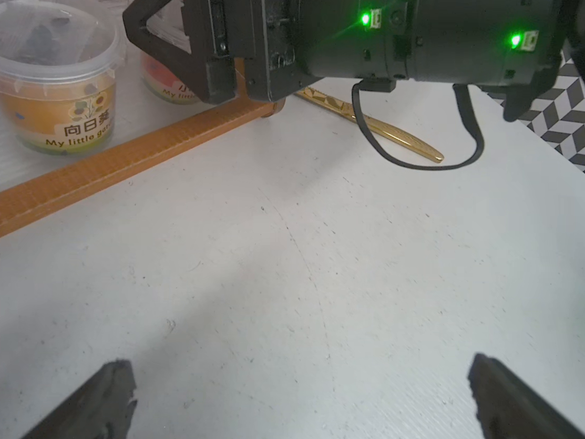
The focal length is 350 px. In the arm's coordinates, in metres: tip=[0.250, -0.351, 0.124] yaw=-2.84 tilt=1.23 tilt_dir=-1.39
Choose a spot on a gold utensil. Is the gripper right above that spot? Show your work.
Gold utensil: pixel (407, 141)
Where the gripper would land: (212, 432)
Offset right in the picture ≈ 0.170 m
Offset up in the picture ≈ 0.240 m
Picture right, in the arm's axes = (cos(yaw), sin(yaw)) = (cos(-2.84), sin(-2.84)) = (-0.955, -0.297)
Picture up, in the arm's axes = (-sin(yaw), cos(yaw)) = (0.297, -0.955)
Move = offset right · picture right + offset up · picture up = 0.170 · (-0.955, -0.297) + 0.240 · (0.297, -0.955) = (-0.091, -0.280) m
Goal = tip + move = (0.250, -0.351) + (-0.091, -0.280) = (0.159, -0.631) m
Length of the move = √((-0.091)² + (-0.280)²) = 0.294 m
Lined up (within 0.02 m)? 0.294 ≥ 0.02, so no
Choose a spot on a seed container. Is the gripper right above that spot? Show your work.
Seed container: pixel (157, 82)
Where the gripper would land: (212, 432)
Offset right in the picture ≈ -0.073 m
Offset up in the picture ≈ 0.197 m
Picture right, in the arm's axes = (cos(yaw), sin(yaw)) = (cos(-2.84), sin(-2.84)) = (-0.955, -0.297)
Picture up, in the arm's axes = (-sin(yaw), cos(yaw)) = (0.297, -0.955)
Move = offset right · picture right + offset up · picture up = -0.073 · (-0.955, -0.297) + 0.197 · (0.297, -0.955) = (0.128, -0.166) m
Goal = tip + move = (0.250, -0.351) + (0.128, -0.166) = (0.378, -0.517) m
Length of the move = √(0.128² + (-0.166)²) = 0.210 m
Lined up (within 0.02 m)? 0.210 ≥ 0.02, so no
